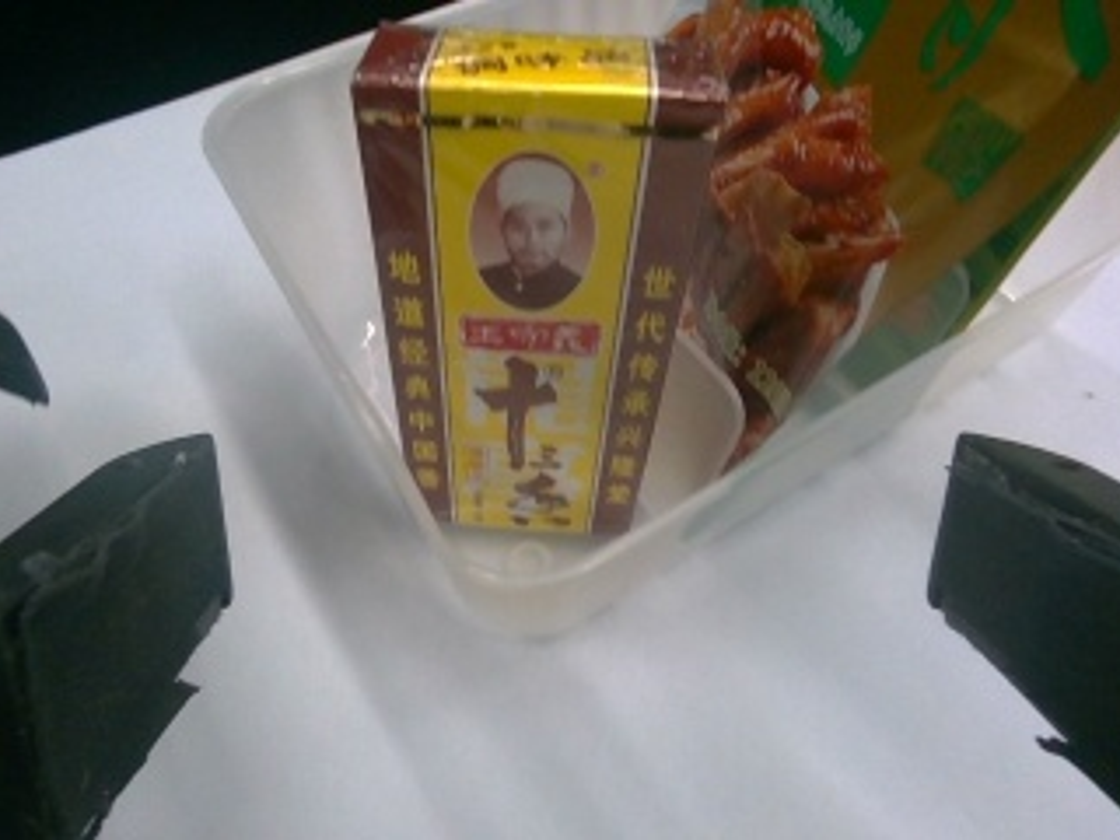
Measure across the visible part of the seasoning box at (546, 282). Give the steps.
True size ≈ 5.7 cm
Edges: (379, 273), (683, 290)
Size in the image = sqrt((683 - 379)^2 + (290 - 273)^2) = 304 px
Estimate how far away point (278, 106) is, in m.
0.20
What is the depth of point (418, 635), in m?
0.20
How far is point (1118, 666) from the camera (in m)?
0.07
